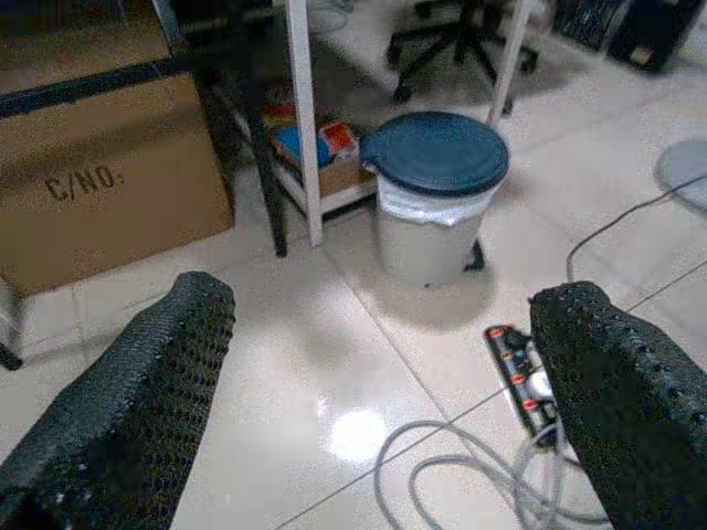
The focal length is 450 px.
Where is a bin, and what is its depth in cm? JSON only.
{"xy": [438, 165], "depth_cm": 76.7}
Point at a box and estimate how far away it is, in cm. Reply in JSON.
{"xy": [112, 181], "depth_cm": 88.7}
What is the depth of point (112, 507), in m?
0.057
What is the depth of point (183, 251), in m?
1.075
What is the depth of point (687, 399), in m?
0.060
